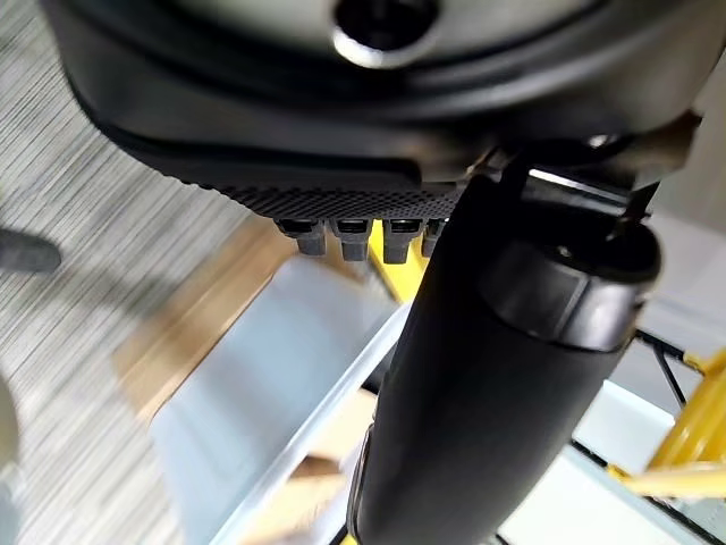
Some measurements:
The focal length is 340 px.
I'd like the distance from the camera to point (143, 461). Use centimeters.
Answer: Point (143, 461) sits about 91.1 cm away.
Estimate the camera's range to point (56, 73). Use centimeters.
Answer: I'd say 49.1 cm.
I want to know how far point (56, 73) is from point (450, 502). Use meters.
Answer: Looks like 0.731 m.
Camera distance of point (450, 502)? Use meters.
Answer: About 0.080 m.
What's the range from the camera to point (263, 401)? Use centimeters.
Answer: Around 55.6 cm.
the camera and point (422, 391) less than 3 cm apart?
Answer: No
